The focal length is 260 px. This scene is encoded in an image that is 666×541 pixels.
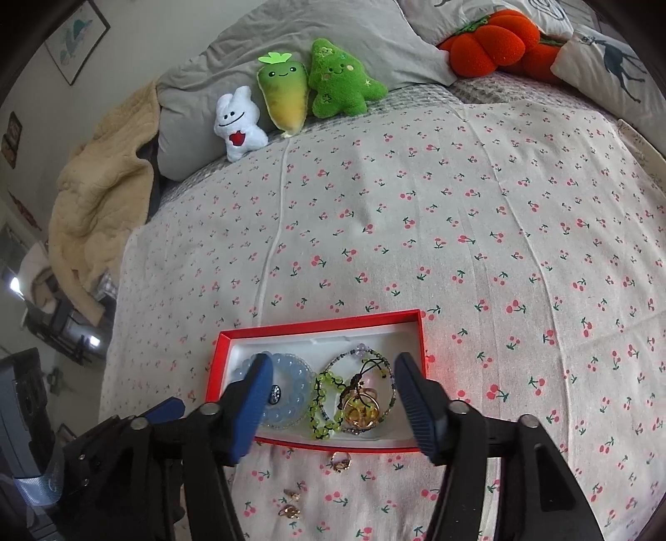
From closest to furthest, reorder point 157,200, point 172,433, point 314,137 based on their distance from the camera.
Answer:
point 172,433 → point 314,137 → point 157,200

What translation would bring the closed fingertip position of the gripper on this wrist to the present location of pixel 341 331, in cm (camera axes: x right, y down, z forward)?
(0.4, -0.7, 6.4)

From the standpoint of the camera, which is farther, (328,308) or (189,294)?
(189,294)

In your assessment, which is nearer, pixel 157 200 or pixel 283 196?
pixel 283 196

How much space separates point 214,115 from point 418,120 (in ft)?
1.690

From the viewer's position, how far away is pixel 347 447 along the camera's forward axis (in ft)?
0.455

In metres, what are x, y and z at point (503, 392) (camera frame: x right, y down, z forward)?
(0.129, 0.076, 0.156)

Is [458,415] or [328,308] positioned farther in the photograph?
[328,308]

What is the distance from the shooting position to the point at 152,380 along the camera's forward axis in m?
0.297

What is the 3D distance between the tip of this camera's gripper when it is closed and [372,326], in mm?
64

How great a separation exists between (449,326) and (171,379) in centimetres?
33.8

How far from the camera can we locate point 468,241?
0.754 feet

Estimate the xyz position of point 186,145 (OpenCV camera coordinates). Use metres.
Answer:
(-0.428, -0.427, 0.561)

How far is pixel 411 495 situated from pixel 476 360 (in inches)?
4.65

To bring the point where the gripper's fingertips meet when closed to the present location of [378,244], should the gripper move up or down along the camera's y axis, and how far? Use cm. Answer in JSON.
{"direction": "up", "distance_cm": 8.6}

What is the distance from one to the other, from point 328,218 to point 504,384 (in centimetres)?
26.5

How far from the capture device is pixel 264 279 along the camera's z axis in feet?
0.983

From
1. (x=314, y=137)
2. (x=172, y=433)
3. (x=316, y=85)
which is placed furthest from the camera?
(x=316, y=85)

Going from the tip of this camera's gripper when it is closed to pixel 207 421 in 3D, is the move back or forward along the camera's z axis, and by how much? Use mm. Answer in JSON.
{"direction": "back", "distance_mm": 61}

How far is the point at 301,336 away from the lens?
0.204 m

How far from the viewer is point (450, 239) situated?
0.238 m

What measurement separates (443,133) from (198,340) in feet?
1.432

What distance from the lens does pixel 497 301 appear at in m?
0.191

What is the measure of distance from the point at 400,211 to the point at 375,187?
0.156 feet

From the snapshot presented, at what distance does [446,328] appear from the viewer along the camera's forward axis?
202mm

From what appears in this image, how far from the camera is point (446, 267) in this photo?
21.9 centimetres

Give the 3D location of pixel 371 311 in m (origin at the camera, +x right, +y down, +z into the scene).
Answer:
(0.033, 0.017, 0.234)
